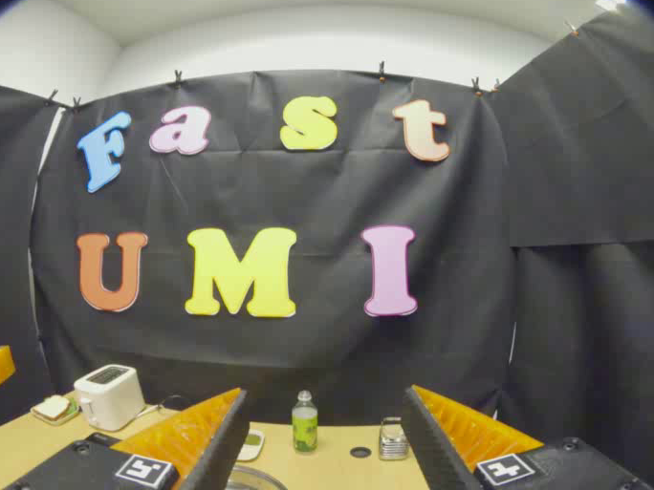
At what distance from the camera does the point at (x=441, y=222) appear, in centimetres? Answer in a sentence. The point at (x=441, y=222) appears at a camera distance of 92.9 cm.
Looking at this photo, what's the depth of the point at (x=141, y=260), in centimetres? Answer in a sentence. The point at (x=141, y=260) is at a depth of 88.7 cm.
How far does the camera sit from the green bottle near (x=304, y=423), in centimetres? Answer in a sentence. Seen from the camera, the green bottle near (x=304, y=423) lies at a depth of 59.8 cm.
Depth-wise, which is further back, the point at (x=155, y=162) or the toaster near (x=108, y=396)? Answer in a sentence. From the camera's viewpoint, the farther of the point at (x=155, y=162) and the toaster near (x=108, y=396) is the point at (x=155, y=162).
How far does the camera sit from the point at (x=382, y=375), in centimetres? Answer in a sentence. The distance from the camera to the point at (x=382, y=375) is 89.0 cm.
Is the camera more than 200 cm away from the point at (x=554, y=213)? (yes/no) No
